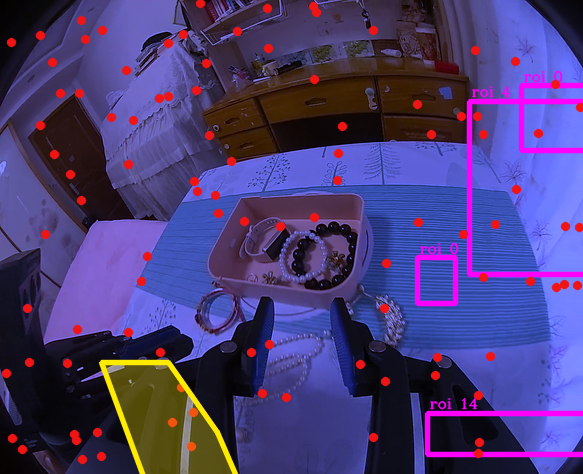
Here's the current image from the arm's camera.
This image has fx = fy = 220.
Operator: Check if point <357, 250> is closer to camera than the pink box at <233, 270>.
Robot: Yes.
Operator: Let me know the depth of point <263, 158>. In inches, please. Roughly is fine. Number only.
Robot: 18
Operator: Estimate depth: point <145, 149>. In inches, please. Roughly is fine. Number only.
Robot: 43
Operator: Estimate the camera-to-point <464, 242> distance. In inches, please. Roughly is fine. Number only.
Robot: 9
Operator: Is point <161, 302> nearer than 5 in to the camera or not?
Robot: No.
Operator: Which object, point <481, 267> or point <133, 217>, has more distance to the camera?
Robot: point <133, 217>
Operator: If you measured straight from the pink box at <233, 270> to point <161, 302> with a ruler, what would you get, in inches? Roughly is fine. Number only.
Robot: 6
